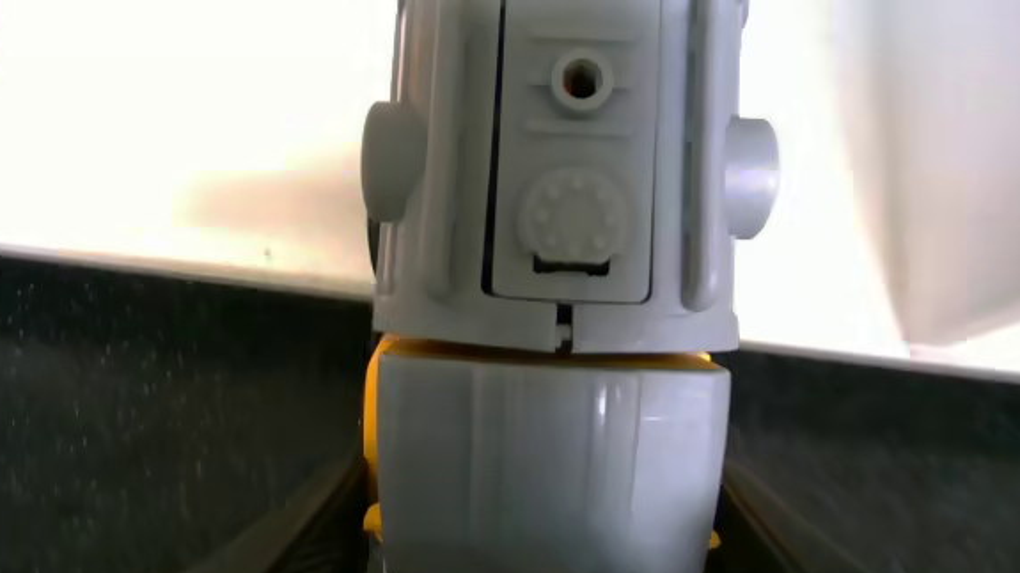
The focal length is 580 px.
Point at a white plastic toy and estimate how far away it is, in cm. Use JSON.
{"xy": [570, 169], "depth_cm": 6.3}
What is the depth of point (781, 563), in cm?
6.1
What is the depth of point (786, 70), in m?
0.173
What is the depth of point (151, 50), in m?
0.170
